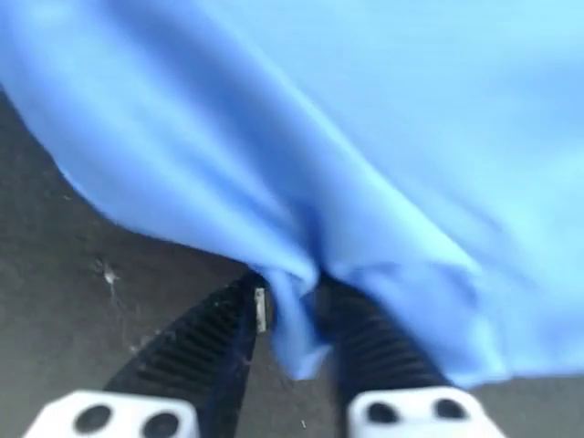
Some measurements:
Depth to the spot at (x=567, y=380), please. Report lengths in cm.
16.1 cm
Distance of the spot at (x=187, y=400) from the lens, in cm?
8.2 cm
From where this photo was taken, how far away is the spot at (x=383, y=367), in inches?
3.5 in
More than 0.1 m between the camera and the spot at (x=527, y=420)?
yes
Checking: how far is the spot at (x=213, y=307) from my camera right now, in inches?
4.3 in
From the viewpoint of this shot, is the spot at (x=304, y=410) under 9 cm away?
no
